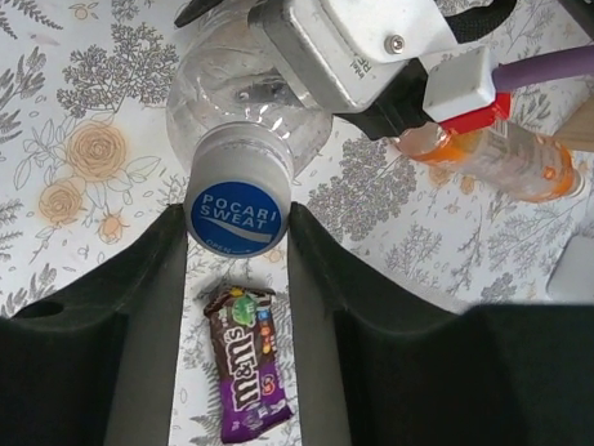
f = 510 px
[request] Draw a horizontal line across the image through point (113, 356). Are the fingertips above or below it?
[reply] above
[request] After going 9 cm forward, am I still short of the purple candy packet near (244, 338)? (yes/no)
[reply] no
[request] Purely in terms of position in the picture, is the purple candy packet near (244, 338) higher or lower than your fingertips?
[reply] lower
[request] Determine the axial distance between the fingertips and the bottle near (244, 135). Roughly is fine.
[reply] 2 cm
